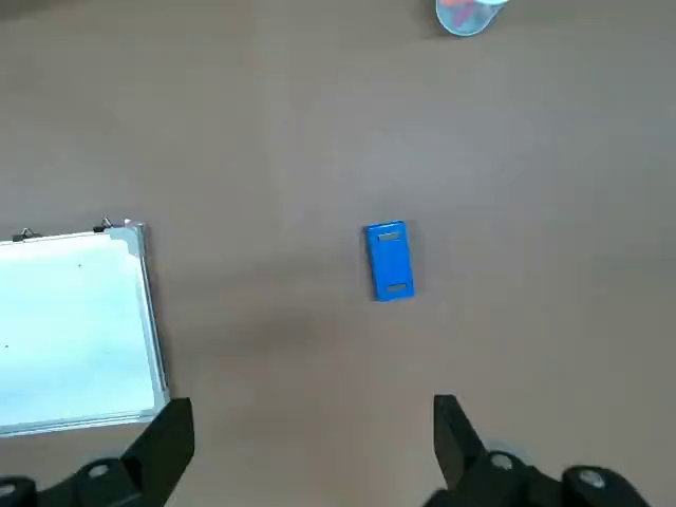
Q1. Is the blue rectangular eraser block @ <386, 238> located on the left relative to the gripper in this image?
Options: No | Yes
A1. No

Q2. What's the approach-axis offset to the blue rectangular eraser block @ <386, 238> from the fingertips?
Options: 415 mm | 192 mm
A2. 415 mm

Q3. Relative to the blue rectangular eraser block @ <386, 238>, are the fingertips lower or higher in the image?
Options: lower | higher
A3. lower

